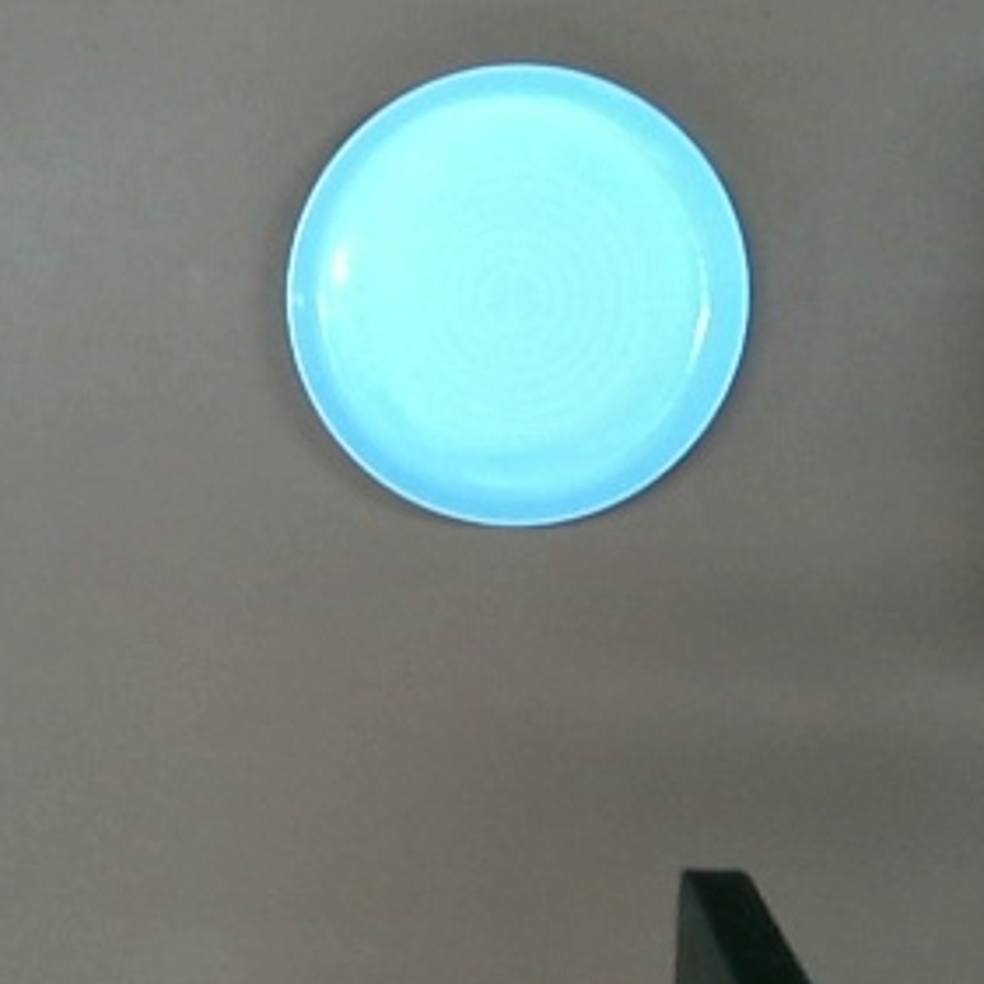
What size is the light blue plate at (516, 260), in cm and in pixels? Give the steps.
Real size ≈ 18.5 cm
Opposite edges: (288, 295), (747, 295)
Size in pixels = 747 - 288 = 459 px
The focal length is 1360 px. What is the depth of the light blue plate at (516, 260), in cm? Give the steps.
Distance from the camera = focal length × real size / size in pixels = 1360 × 18.5 / 459 = 54.8 cm
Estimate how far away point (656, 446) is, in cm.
55.2
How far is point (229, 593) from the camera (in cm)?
57.6
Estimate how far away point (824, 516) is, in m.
0.56
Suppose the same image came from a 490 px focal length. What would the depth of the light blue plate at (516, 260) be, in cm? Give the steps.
Distance from the camera = focal length × real size / size in pixels = 490 × 18.5 / 459 = 19.7 cm
